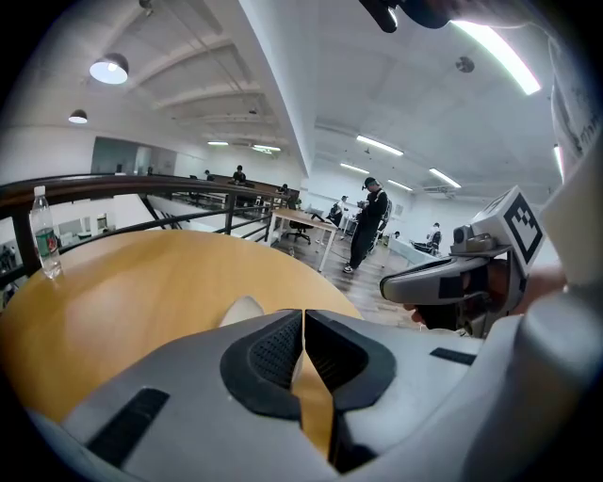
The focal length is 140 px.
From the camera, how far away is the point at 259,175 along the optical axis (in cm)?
563.0

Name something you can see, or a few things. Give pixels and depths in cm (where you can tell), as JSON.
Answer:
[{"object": "case", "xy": [242, 308], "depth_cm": 24.8}, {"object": "bottle", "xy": [42, 235]}]

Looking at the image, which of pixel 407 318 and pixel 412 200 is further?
pixel 412 200

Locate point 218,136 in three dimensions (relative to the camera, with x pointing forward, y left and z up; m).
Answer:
(5.096, 3.863, 4.744)

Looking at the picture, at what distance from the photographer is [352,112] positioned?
2.852 metres

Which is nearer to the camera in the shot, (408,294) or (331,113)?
(408,294)

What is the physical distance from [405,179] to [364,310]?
6.560 m

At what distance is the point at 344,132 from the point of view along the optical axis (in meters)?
3.732

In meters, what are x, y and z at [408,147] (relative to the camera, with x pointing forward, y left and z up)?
(3.384, -3.317, 2.932)

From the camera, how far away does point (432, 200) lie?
4.909 meters

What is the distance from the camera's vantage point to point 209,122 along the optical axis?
157.61 inches

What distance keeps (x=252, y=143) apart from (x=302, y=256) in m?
5.465

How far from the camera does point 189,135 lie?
4.215 metres

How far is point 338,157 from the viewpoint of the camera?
17.459 feet

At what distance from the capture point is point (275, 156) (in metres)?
5.436

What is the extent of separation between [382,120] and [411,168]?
2906 millimetres

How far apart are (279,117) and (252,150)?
461.6 centimetres
